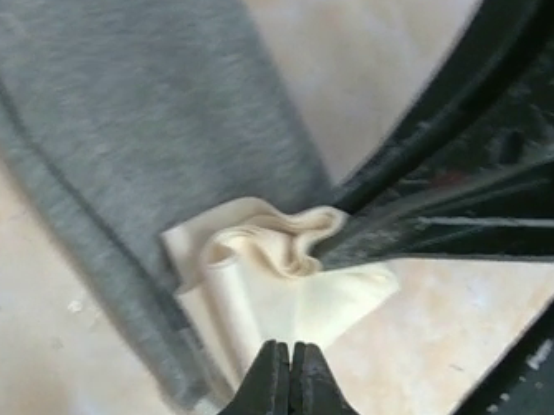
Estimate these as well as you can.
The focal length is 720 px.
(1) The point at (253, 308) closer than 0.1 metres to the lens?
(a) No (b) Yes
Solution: (a)
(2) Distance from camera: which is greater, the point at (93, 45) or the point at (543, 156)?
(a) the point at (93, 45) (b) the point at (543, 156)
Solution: (a)
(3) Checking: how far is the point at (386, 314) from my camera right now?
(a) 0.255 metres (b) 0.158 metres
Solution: (a)
